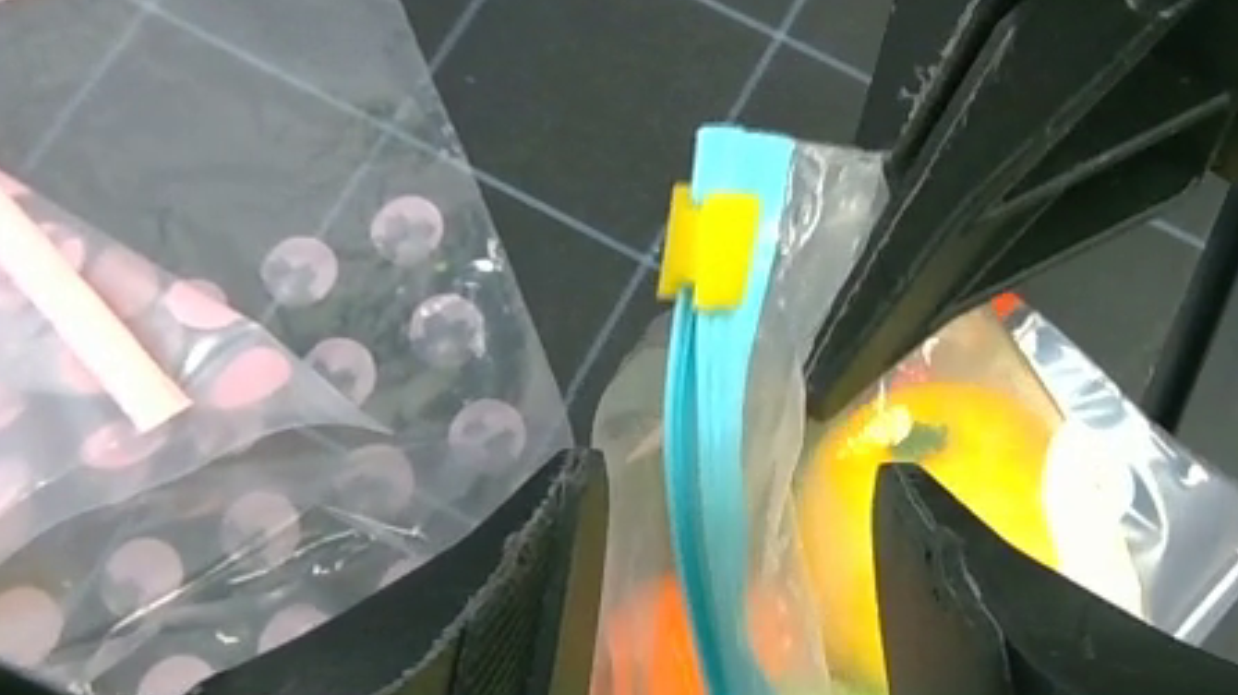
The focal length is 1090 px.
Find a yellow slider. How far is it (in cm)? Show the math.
Location: (713, 242)
Endpoints: (700, 308), (716, 196)
Apparent size = √((716 - 700)² + (308 - 196)²) = 113 px
Actual size ≈ 1.5 cm
Distance = focal length · actual size / apparent size = 1090 · 1.5 / 113 = 14.5 cm
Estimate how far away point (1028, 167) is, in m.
0.15
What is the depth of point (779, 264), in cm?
15.3
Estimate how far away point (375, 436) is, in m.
0.37
